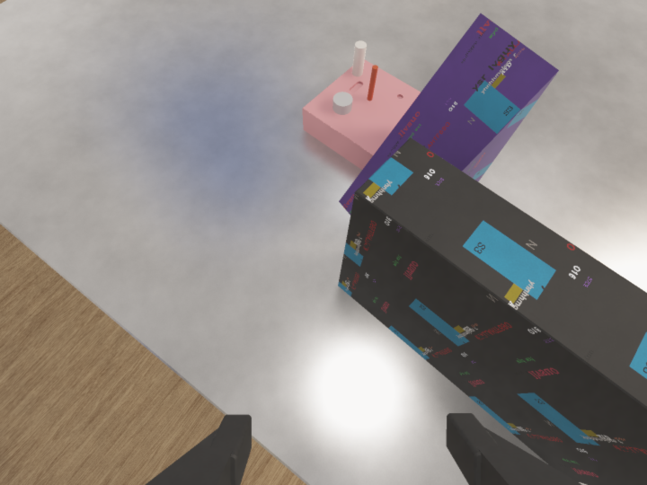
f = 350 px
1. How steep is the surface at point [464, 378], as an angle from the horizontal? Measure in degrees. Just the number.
90
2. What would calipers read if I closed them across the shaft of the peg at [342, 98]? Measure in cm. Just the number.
2.3
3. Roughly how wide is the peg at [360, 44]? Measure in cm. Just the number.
1.4
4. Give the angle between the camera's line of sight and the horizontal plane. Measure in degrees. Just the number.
65
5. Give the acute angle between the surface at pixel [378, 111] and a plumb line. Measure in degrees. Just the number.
90
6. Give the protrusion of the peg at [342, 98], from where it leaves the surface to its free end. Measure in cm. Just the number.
1.4
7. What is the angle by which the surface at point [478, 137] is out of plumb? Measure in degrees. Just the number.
38
